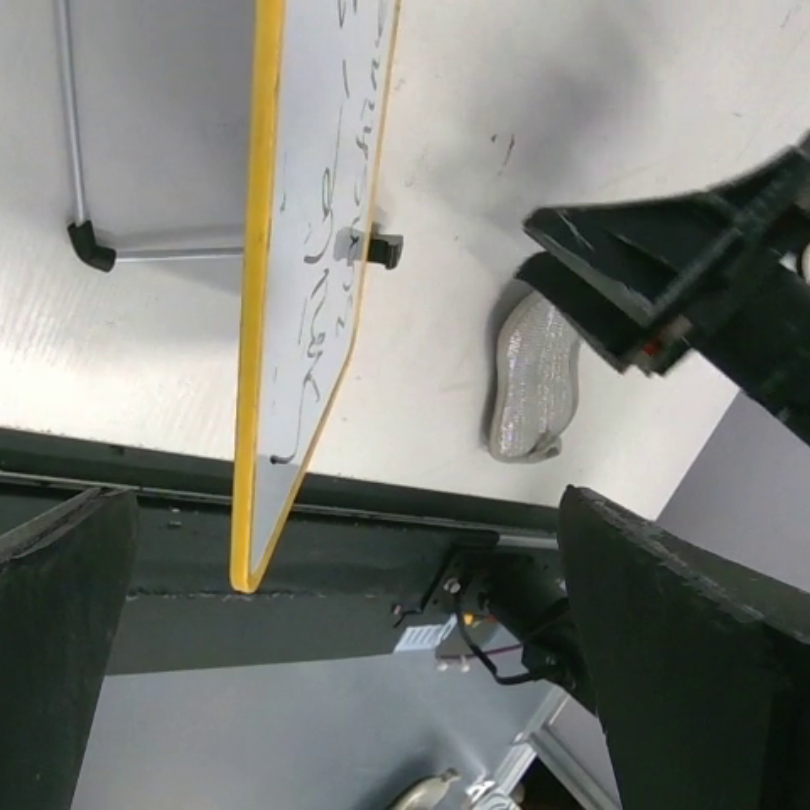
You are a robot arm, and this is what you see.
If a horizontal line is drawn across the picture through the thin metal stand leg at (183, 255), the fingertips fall below it.
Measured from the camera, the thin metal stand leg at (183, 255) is 13.8 in away.
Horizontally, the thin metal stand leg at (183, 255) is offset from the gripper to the left.
